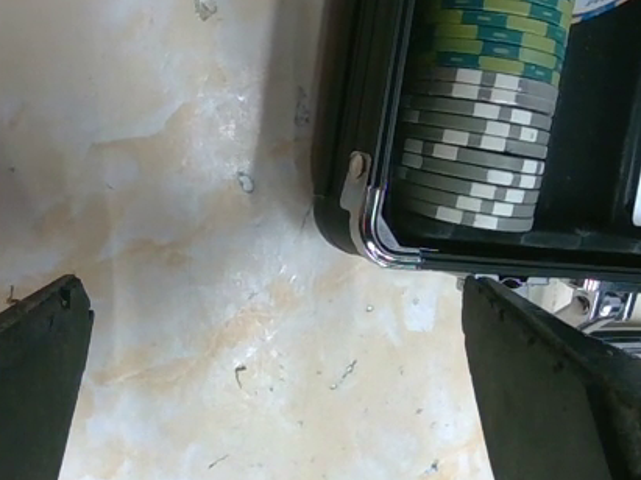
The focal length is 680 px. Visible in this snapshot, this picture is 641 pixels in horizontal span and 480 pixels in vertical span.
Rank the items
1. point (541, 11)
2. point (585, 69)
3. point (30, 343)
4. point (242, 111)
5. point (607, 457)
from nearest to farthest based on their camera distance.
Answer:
point (607, 457) < point (30, 343) < point (541, 11) < point (242, 111) < point (585, 69)

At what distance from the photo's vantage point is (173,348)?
7.09 inches

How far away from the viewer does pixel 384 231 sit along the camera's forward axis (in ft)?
0.536

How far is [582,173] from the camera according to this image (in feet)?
0.708

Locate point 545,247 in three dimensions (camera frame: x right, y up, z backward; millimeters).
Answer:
(61, -2, -190)

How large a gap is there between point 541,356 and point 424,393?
0.123m

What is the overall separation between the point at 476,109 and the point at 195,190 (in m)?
0.073

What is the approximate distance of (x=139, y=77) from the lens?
0.161 metres

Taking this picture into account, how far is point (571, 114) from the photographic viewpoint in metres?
0.217

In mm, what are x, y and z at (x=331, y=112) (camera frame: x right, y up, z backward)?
(3, 34, -181)

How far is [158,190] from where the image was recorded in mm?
169

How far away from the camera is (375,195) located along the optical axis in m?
0.160

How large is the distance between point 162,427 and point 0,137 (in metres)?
0.088

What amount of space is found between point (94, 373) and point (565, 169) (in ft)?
0.504

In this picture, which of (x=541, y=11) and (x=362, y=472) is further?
(x=362, y=472)

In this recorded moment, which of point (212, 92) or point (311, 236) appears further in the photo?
point (311, 236)

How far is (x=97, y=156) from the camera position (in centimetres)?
16.0

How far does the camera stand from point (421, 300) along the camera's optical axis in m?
0.218

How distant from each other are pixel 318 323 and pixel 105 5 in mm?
106

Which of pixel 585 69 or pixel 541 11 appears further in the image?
pixel 585 69

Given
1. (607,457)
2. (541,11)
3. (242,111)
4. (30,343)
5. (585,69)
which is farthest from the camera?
(585,69)

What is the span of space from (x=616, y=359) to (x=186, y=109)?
4.47 inches

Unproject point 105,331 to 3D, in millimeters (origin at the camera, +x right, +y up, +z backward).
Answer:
(-55, -23, -170)
